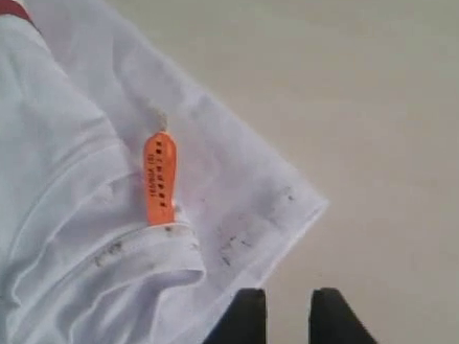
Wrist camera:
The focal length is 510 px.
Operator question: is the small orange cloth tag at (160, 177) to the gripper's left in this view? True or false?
True

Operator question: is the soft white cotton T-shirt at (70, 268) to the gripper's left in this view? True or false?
True

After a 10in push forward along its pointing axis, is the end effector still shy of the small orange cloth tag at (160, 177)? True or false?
False

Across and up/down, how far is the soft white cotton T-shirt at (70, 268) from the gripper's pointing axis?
112mm to the left, 65mm down

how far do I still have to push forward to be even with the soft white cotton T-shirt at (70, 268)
Approximately 140mm

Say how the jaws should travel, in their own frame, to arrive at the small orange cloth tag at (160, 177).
69mm to the left, 27mm down, 175mm forward

